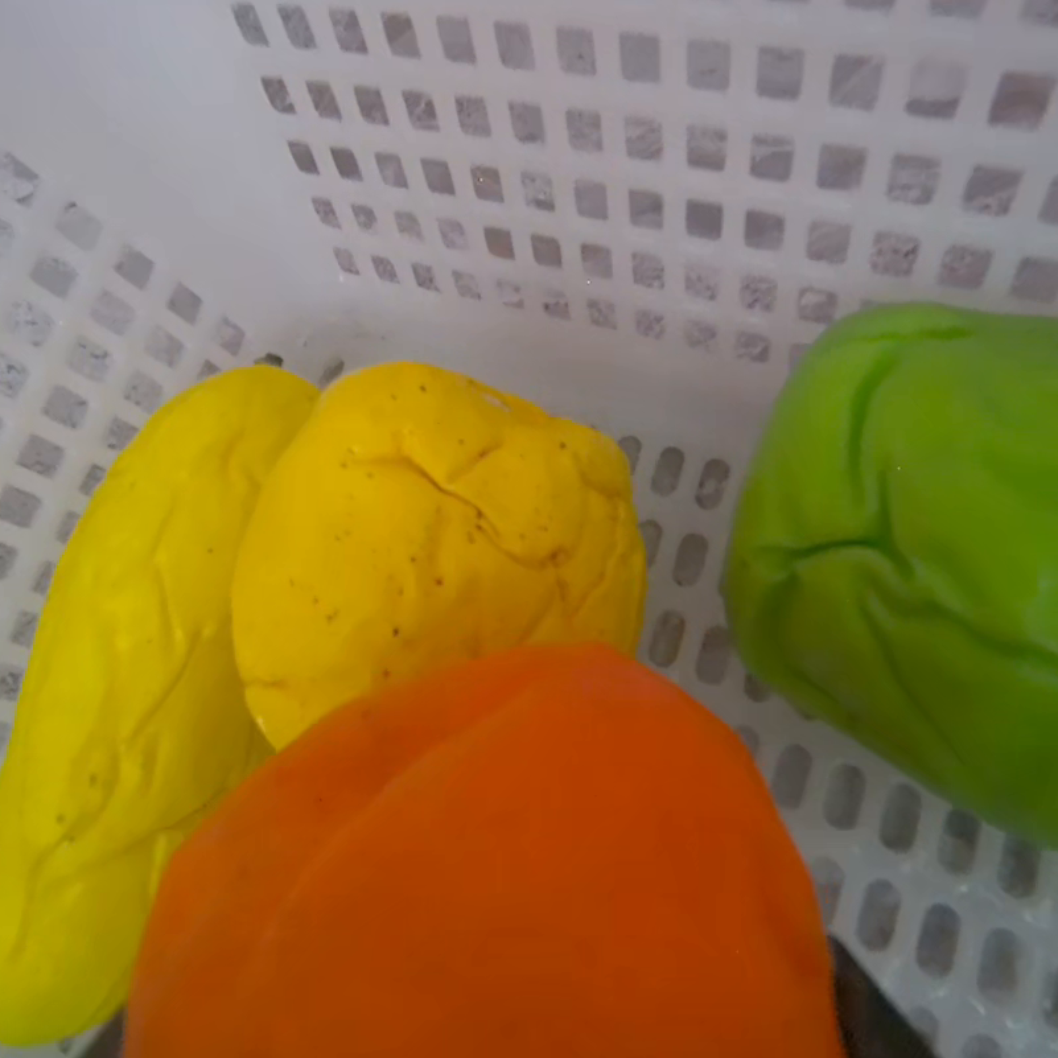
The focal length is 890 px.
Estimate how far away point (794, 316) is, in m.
0.161
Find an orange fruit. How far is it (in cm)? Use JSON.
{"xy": [494, 917], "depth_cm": 7.1}
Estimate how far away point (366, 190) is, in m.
0.182
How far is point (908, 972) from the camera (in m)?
0.153
